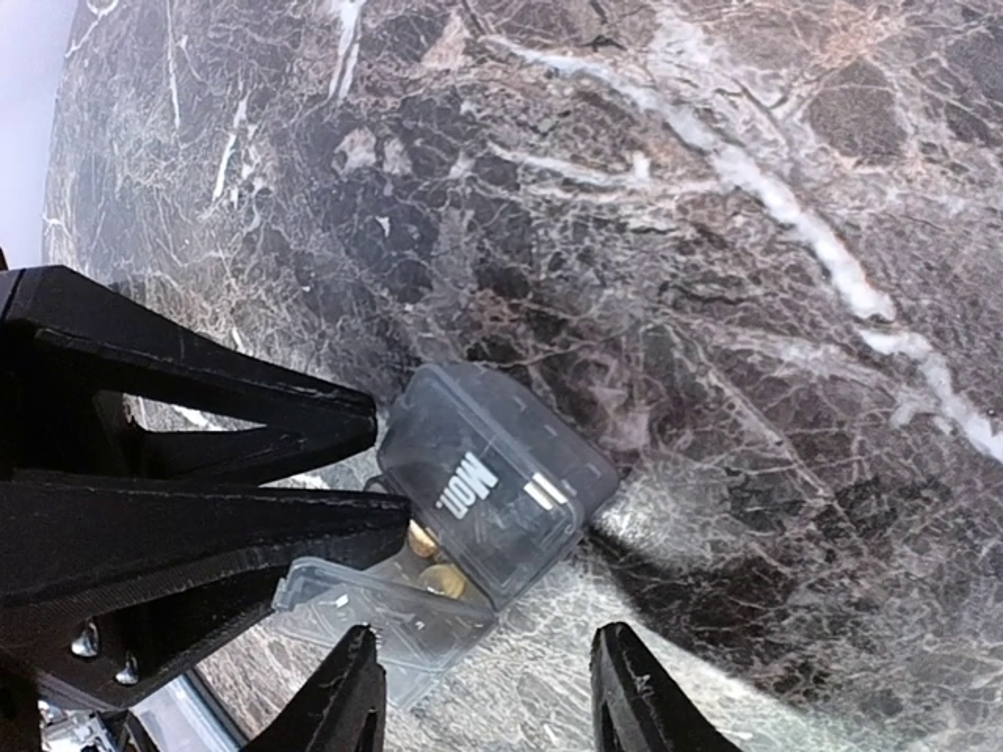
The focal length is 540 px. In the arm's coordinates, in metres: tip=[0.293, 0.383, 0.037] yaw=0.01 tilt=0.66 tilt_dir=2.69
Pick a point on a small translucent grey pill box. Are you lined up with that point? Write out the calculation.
Small translucent grey pill box: pixel (506, 486)
Where the gripper would land if it went straight down: (548, 594)
Gap right in the picture ≈ 0.003 m
Gap up in the picture ≈ 0.035 m
Picture right, in the arm's axes = (cos(yaw), sin(yaw)) = (cos(0.01), sin(0.01)) = (1.000, 0.010)
Picture up, in the arm's axes = (-sin(yaw), cos(yaw)) = (-0.010, 1.000)
Move = gap right × picture right + gap up × picture up = 0.003 × (1.000, 0.010) + 0.035 × (-0.010, 1.000) = (0.003, 0.035) m
New position = tip + move = (0.293, 0.383) + (0.003, 0.035) = (0.296, 0.418) m
Distance to move = √(0.003² + 0.035²) = 0.035 m
Lined up (within 0.02 m)? 0.035 ≥ 0.02, so no
